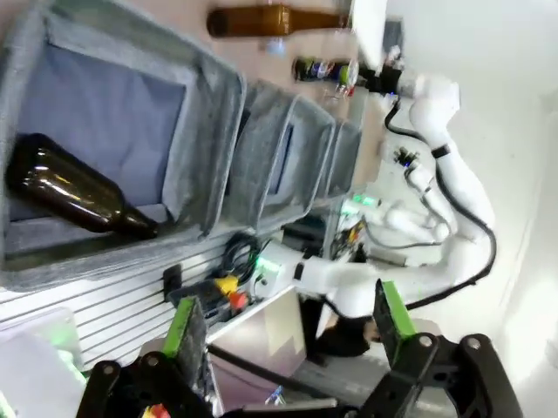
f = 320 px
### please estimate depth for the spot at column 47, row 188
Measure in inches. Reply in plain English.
8.1 inches, roughly.

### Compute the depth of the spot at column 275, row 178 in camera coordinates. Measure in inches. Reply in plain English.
It's about 26.8 inches away.

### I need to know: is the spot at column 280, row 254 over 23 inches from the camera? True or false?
true

